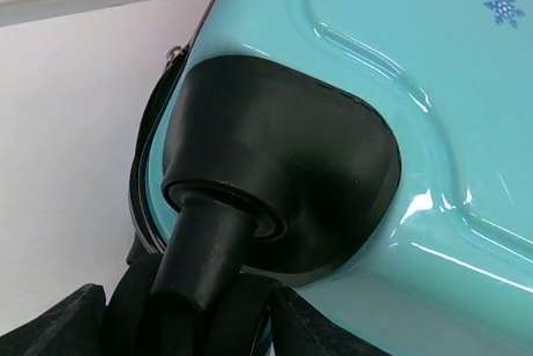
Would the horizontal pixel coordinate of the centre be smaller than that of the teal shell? yes
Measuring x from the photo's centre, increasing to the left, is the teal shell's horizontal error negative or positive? negative
